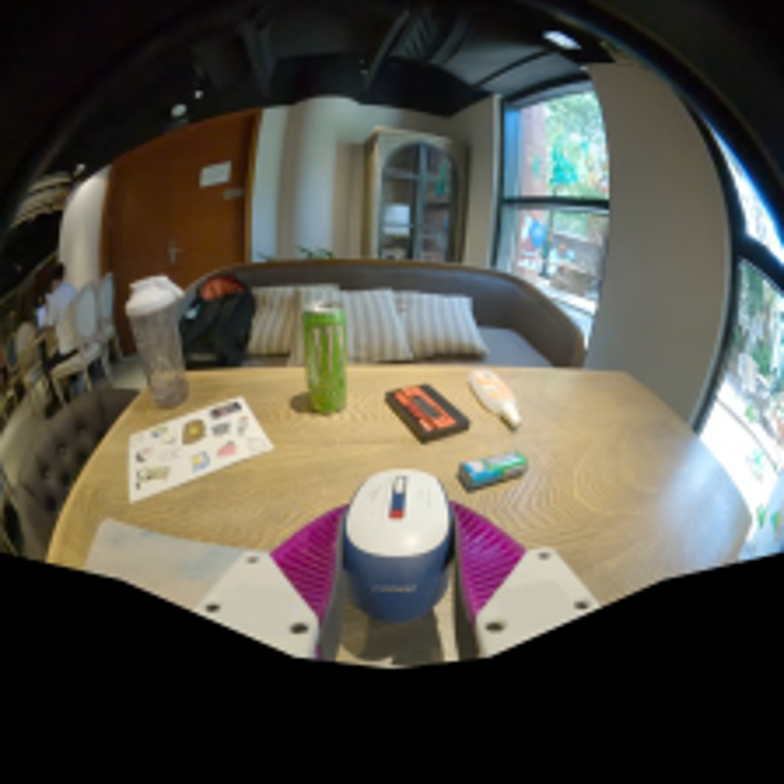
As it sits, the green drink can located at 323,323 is 150 mm tall.
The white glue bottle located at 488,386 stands 23 mm high.
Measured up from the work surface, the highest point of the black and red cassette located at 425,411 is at 16 mm.
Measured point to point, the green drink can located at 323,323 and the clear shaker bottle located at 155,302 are 268 mm apart.
